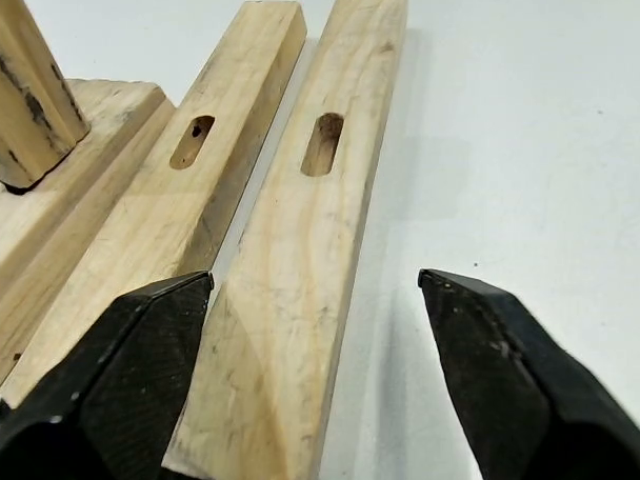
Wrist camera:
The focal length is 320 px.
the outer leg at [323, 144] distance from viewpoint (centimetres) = 13.0
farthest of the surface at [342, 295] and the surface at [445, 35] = surface at [445, 35]
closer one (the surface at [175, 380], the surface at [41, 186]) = surface at [175, 380]
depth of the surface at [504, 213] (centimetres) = 12.1
